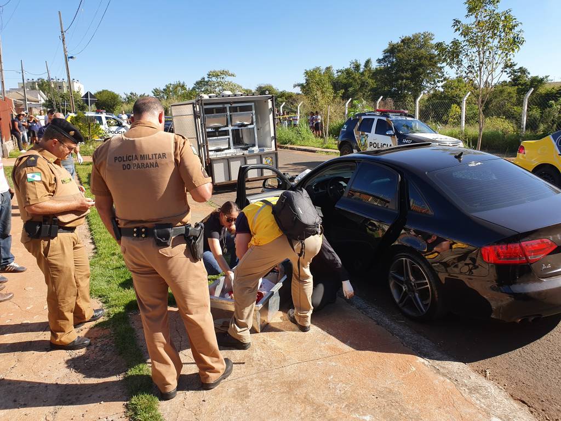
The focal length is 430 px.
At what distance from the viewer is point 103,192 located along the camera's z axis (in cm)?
284

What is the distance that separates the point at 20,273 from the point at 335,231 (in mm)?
3823

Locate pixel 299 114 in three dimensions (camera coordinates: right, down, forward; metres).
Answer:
(1.20, -5.88, 26.53)

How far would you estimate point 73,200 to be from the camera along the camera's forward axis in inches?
139

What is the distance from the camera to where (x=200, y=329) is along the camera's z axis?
2826 mm

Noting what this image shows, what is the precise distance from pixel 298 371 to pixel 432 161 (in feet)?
7.60

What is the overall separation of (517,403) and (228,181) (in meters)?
8.63

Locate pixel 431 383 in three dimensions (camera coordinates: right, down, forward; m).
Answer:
(1.04, 1.19, 2.97)

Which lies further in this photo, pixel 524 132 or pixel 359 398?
pixel 524 132

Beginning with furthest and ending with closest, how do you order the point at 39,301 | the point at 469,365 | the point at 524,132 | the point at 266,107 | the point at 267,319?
the point at 524,132, the point at 266,107, the point at 39,301, the point at 267,319, the point at 469,365

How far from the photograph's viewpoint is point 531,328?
3.61 m

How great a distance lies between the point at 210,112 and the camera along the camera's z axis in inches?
426

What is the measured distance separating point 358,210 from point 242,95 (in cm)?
740

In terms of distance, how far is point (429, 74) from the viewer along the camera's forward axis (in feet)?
130

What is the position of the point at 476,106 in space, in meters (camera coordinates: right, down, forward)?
(8.88, -4.73, 19.56)

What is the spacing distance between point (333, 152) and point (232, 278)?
1568cm

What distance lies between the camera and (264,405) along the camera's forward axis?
2787 mm

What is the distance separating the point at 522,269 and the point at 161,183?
8.35 feet

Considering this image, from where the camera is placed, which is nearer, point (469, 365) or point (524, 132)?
point (469, 365)

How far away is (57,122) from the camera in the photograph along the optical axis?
3.48m

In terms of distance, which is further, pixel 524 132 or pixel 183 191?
pixel 524 132

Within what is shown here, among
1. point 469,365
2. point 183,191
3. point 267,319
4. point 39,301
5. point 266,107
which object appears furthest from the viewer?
point 266,107

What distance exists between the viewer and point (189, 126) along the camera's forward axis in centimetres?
1131
